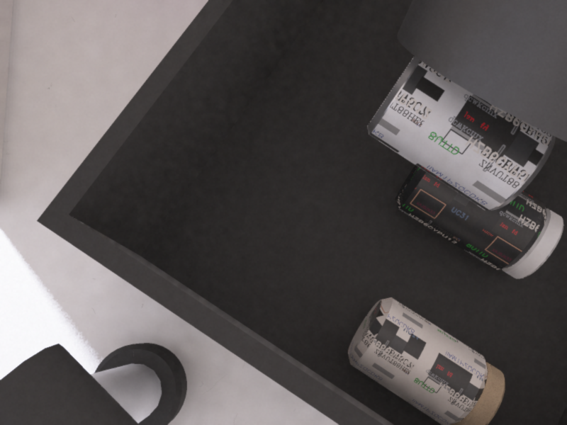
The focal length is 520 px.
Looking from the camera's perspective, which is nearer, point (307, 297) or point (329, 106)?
point (307, 297)

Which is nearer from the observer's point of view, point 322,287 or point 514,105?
point 514,105

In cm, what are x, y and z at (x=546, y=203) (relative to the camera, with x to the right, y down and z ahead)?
(24.2, -0.8, 47.5)

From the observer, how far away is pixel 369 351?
1.261 ft

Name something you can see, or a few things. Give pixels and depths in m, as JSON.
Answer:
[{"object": "can", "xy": [460, 137], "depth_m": 0.339}, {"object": "jar", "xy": [481, 231], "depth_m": 0.406}]

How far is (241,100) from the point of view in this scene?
0.458 m

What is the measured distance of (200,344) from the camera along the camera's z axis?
0.441 m

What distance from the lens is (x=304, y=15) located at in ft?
1.587

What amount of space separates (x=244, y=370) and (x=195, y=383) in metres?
0.041

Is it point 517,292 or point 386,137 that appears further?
point 517,292

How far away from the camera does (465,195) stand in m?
0.372

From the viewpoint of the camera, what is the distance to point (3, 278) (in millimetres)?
448

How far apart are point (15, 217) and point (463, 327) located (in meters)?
0.407

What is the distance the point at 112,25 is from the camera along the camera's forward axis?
1.655 ft

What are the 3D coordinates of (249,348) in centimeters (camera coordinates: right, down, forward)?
(-1.8, 7.3, 27.7)

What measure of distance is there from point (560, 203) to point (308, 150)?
0.778ft

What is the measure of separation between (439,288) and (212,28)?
11.39 inches

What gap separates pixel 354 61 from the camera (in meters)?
0.501
